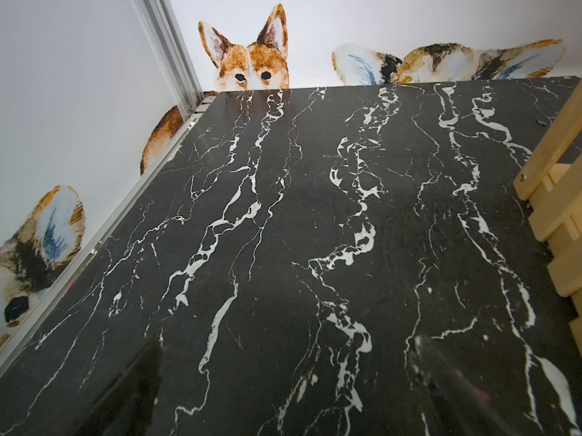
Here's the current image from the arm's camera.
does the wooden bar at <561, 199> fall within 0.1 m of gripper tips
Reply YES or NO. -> NO
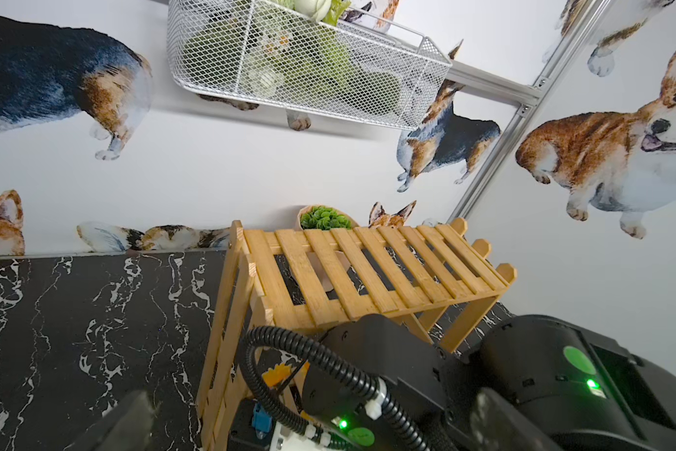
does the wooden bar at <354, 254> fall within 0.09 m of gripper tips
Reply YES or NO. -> NO
